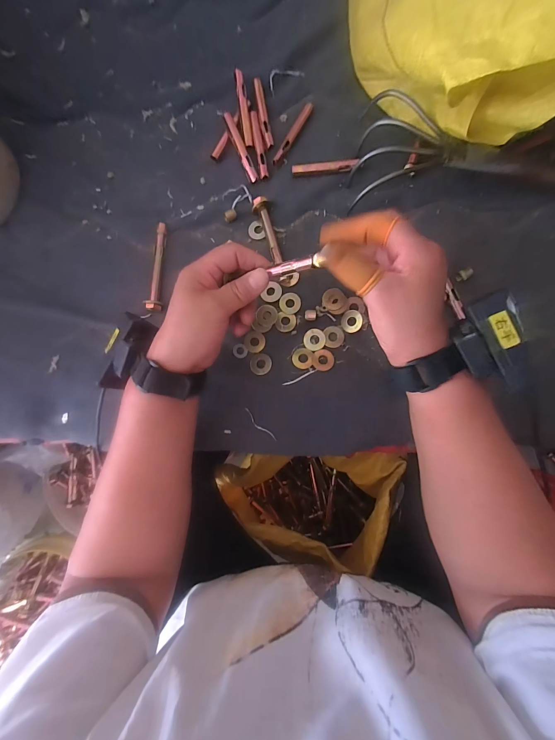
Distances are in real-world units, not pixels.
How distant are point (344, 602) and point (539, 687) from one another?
0.127 m

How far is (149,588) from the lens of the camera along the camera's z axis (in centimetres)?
26.9

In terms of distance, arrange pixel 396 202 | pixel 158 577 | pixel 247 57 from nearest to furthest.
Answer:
pixel 158 577 < pixel 396 202 < pixel 247 57

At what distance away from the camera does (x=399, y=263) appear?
0.212 m

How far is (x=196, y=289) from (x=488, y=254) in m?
0.307

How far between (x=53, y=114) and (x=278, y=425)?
1.666ft

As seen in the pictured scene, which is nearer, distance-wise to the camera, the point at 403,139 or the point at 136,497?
the point at 136,497

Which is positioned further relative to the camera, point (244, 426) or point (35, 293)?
point (35, 293)

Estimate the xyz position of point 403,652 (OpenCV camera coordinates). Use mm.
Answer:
(86, 194, 207)

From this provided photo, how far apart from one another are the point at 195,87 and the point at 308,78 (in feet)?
0.469

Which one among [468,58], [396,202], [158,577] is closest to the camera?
[468,58]

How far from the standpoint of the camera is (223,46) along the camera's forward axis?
385 millimetres

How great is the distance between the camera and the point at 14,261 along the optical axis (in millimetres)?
374

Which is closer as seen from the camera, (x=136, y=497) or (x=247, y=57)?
(x=136, y=497)

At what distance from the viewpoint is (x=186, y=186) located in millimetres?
372

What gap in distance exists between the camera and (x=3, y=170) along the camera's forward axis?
1.201 feet

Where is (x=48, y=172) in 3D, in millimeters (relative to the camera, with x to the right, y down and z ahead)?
(-298, -256, 391)

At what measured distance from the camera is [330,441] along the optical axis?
329mm

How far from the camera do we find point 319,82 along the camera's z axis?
37.3 centimetres

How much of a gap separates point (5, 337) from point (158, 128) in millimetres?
319

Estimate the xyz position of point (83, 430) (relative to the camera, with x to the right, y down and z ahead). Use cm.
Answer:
(-23.4, 7.3, 36.2)

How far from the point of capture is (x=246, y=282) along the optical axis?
0.260 metres

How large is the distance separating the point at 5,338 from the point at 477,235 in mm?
554
